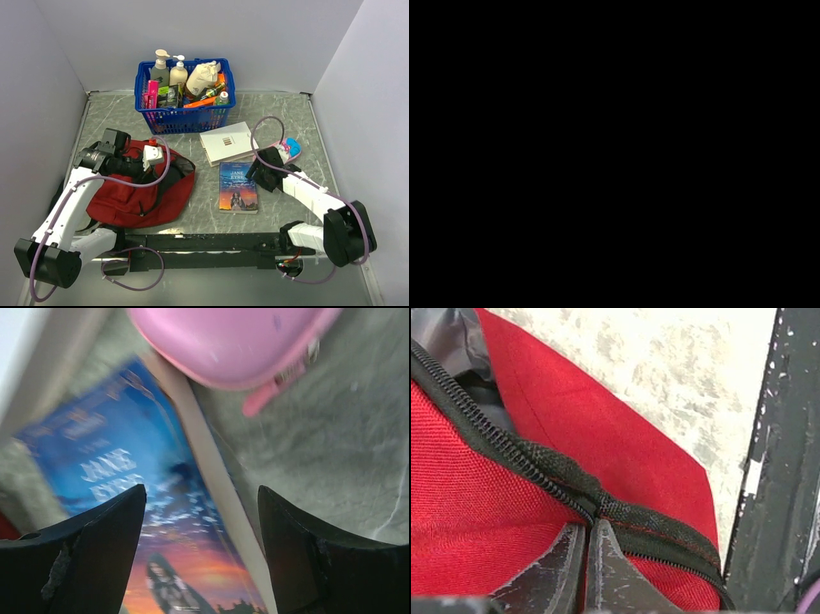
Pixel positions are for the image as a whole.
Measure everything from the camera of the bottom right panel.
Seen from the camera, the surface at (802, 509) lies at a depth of 35.1cm.
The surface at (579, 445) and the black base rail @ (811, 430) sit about 20.2cm from each other.
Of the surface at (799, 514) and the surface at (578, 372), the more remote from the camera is the surface at (799, 514).
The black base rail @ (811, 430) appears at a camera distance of 35.8cm.
